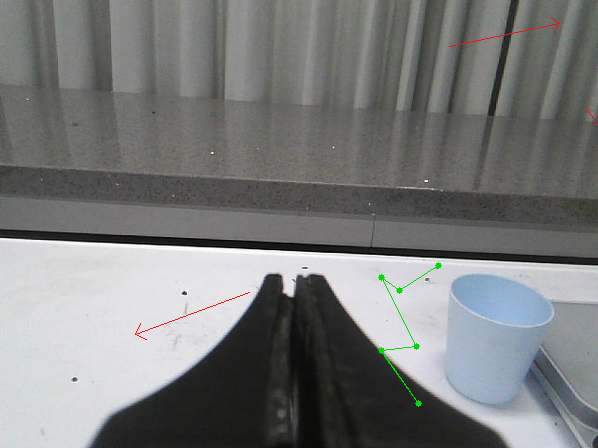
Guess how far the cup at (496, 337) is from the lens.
33.7 centimeters
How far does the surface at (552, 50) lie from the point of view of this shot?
108.0 centimeters
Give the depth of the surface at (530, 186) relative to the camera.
60.1 centimeters
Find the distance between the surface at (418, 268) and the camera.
57.4 centimeters
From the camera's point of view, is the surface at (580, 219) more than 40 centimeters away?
yes
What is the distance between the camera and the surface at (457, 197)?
57.0 centimeters
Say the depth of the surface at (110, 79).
107.2 centimeters
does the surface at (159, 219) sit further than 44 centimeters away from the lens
yes
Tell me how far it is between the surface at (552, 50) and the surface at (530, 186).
65.2 centimeters
